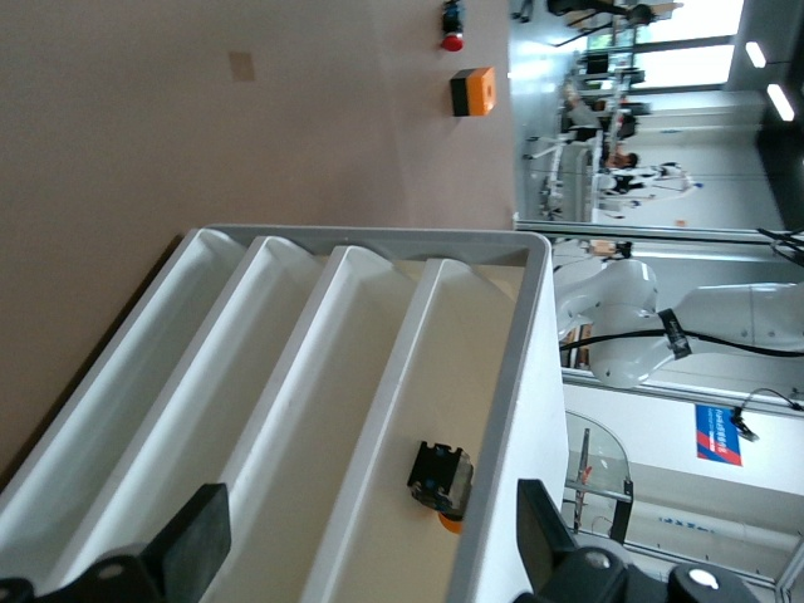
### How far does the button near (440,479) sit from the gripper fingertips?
About 6.0 in

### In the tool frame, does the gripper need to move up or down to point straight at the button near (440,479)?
Down

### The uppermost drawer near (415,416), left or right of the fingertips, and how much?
Right 0.6 in

